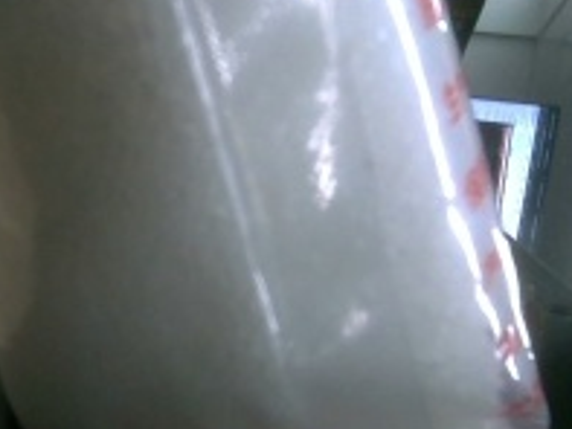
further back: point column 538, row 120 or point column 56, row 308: Point column 538, row 120.
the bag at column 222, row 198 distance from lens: 5.9 centimeters.
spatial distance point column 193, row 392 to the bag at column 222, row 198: 2.0 centimeters.
